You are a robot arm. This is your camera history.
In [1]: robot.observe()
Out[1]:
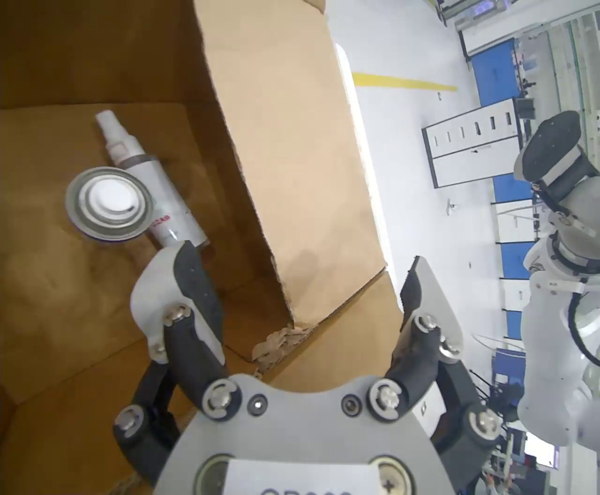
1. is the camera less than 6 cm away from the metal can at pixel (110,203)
no
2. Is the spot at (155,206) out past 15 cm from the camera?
yes
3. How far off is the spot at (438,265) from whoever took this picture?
about 254.2 cm
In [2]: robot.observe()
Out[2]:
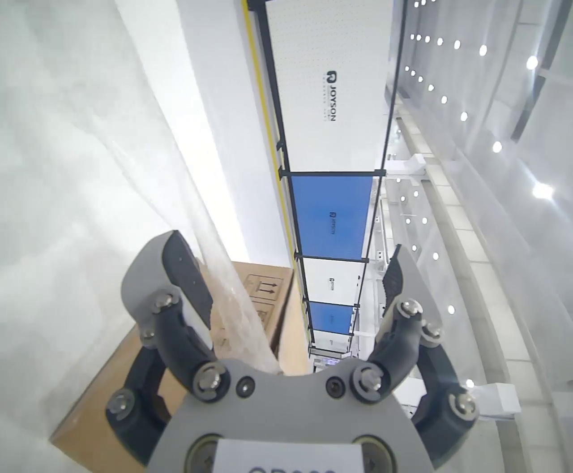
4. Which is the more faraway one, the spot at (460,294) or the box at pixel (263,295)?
the spot at (460,294)
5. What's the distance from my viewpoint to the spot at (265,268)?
about 28.9 cm
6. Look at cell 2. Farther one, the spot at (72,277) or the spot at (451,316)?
the spot at (451,316)
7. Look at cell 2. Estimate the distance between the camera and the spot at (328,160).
about 217.5 cm
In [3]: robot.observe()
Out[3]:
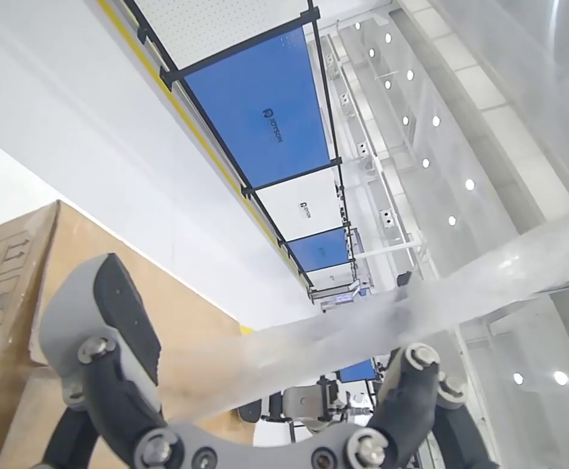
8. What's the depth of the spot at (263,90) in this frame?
about 223.4 cm
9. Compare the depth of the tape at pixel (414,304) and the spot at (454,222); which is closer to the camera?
the tape at pixel (414,304)
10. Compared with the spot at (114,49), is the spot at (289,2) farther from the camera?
yes
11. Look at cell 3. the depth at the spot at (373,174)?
about 668.0 cm
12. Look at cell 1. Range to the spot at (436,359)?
about 7.2 cm
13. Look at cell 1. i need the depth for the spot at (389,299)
about 22.0 cm
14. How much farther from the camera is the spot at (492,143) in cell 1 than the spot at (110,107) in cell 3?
69.1 cm
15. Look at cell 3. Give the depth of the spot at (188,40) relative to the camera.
about 186.0 cm
